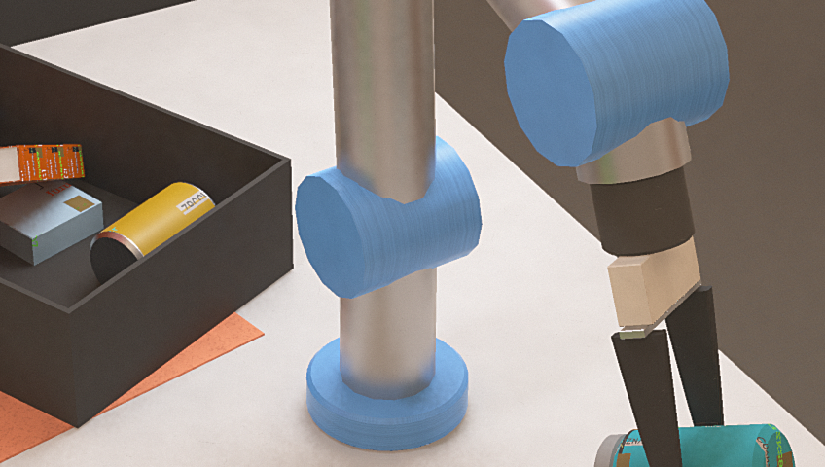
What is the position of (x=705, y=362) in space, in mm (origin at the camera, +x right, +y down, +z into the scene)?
(213, 94, 1919)

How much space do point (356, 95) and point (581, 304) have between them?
424 millimetres

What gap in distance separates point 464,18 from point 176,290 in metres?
1.894

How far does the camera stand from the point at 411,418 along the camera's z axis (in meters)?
2.213

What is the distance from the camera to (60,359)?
2217 mm

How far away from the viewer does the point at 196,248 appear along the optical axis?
2.306 m

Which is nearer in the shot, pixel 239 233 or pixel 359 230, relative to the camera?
pixel 359 230

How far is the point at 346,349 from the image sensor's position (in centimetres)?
222.7

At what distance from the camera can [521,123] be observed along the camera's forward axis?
1.849m

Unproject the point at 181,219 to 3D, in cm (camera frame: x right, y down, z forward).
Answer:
(-20.9, -1.3, 239.3)

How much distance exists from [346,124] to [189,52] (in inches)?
28.41

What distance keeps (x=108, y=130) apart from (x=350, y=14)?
53.1 centimetres

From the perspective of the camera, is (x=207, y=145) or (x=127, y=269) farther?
(x=207, y=145)

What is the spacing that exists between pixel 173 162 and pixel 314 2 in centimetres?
46.4

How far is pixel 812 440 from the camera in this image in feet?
7.373

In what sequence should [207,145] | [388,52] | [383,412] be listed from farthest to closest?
[207,145], [383,412], [388,52]

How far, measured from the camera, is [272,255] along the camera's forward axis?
2414mm

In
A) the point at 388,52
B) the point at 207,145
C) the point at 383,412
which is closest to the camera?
the point at 388,52

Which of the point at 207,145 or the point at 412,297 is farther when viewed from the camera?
the point at 207,145

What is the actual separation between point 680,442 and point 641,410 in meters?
0.053

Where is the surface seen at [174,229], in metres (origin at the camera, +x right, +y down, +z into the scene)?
(-0.215, -0.004, 2.384)

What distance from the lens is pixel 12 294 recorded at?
2.216 metres

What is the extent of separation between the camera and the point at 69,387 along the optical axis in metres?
2.228
